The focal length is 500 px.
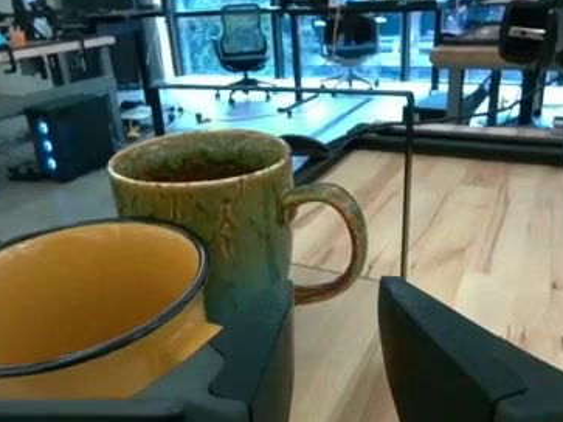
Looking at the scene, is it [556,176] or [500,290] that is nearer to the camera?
[500,290]

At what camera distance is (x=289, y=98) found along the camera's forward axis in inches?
179.33

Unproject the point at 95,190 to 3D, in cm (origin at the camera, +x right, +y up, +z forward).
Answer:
(-112.8, 12.7, 305.8)

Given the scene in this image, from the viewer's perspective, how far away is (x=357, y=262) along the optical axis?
26.2 cm

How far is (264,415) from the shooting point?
65 millimetres

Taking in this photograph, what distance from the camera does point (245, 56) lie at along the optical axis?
192.60 inches

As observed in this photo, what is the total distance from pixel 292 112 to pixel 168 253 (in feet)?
13.22

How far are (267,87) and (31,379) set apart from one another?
454.1 cm

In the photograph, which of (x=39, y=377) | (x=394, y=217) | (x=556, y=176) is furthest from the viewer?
(x=556, y=176)

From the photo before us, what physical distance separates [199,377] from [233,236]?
0.18 meters

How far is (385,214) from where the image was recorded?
56.7 centimetres

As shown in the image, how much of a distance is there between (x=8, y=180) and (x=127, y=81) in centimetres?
144.9

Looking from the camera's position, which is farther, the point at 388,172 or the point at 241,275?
the point at 388,172

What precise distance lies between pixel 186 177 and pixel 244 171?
0.04 metres

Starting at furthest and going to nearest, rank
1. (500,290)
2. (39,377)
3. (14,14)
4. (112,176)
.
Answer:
1. (14,14)
2. (500,290)
3. (112,176)
4. (39,377)

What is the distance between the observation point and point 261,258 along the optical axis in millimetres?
262

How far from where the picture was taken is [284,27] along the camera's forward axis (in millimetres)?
4714

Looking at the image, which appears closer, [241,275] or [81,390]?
[81,390]

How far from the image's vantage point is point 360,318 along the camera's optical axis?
1.037 feet

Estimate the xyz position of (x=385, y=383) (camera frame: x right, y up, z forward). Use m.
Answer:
(0.068, -0.113, 0.325)

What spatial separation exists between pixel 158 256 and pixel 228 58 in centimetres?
496.4

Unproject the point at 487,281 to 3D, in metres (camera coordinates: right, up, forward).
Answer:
(0.178, -0.061, 0.429)

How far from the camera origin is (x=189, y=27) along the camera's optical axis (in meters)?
5.07
